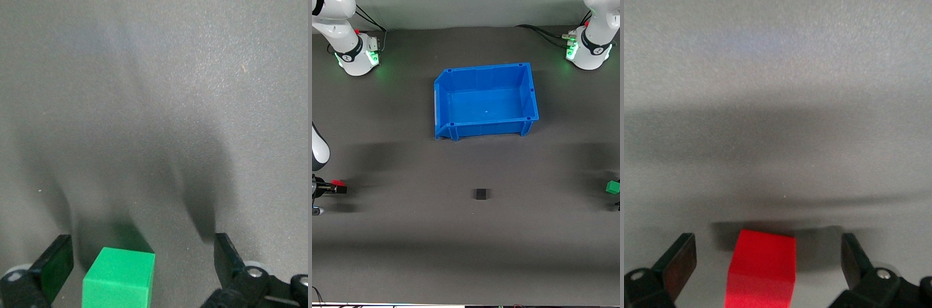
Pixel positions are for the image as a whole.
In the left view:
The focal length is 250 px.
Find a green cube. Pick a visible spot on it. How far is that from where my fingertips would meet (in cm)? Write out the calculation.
Where the fingertips would meet: pixel (144, 250), depth ≈ 16.4 cm
Green cube: pixel (119, 279), depth ≈ 12.9 cm
Ahead = object depth - fingertip depth = 12.9 - 16.4 = -3.5 cm
Right of the fingertips ≈ -1.1 cm
Down from the fingertips ≈ 0.2 cm
Total distance = √(ahead² + right² + down²) = √((-3.5)² + (-1.1)² + 0.2²) = 3.7 cm
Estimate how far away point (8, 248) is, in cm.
16.2
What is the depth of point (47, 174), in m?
0.153
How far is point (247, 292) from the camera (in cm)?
9.2
